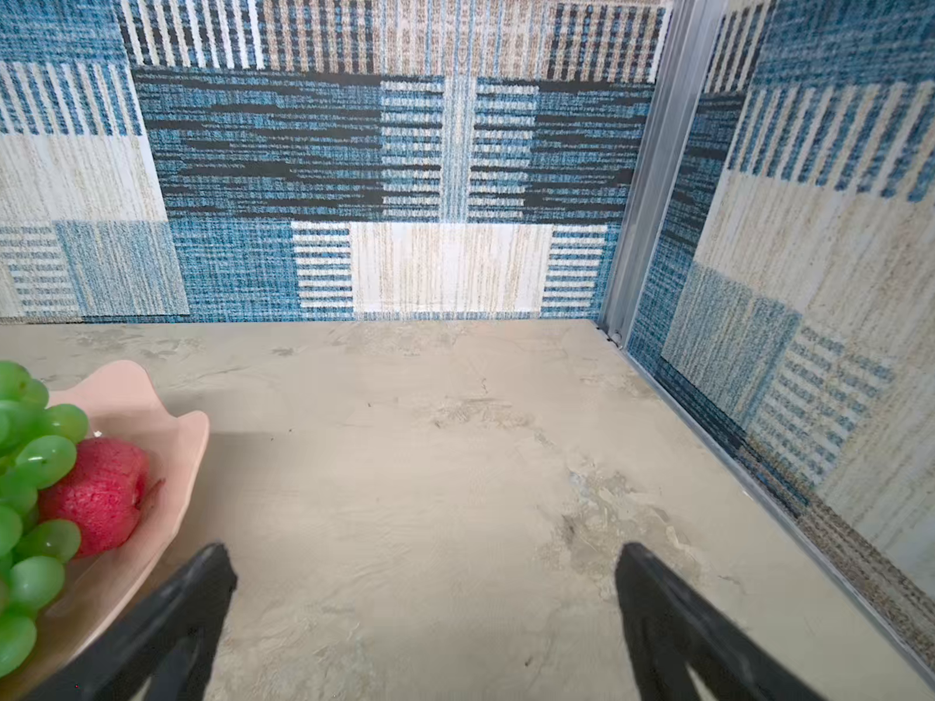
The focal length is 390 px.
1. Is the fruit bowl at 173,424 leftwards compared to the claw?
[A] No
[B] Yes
B
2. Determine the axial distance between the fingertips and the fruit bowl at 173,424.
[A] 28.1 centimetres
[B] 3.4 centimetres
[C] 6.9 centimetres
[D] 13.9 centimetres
D
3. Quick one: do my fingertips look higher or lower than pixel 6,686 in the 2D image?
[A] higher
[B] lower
A
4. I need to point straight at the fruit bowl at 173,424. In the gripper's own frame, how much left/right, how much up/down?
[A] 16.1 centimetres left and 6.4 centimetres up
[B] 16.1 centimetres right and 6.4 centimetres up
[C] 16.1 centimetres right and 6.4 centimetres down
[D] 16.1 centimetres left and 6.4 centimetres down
D
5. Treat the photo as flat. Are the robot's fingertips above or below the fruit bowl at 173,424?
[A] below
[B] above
A
